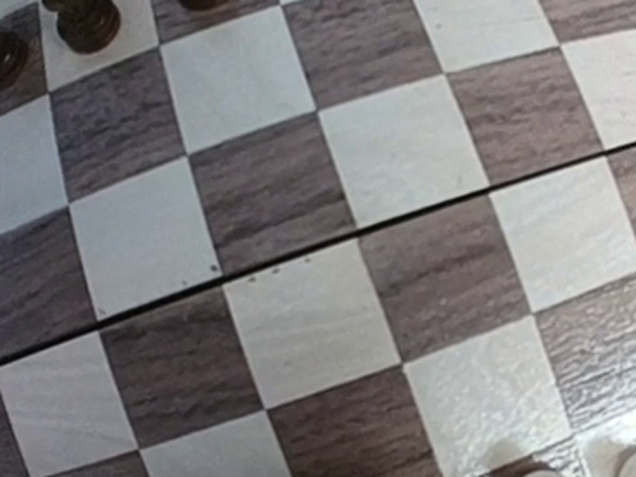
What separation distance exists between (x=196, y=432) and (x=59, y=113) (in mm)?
82

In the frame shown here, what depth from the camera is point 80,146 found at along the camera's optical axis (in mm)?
131

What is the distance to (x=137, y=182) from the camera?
0.422 feet

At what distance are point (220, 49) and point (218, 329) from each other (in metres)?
0.064

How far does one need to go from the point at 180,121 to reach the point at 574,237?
93mm

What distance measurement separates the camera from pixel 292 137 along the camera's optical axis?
12.8 centimetres

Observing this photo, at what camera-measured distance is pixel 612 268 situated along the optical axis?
0.120m

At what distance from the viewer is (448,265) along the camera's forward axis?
0.400ft

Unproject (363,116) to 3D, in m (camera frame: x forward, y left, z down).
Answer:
(0.128, -0.010, -0.027)

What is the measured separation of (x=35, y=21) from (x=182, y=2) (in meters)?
0.043

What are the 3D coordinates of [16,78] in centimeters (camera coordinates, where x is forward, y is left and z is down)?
(13.5, 7.9, -4.1)

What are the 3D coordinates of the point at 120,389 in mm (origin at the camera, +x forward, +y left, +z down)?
(122, 45, 33)

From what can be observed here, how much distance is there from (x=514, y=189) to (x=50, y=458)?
12.3cm

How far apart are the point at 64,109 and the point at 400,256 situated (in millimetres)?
88

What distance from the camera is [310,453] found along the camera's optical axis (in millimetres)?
118

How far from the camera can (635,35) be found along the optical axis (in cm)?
12.8

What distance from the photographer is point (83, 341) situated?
0.124m

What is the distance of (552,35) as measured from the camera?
0.129 m
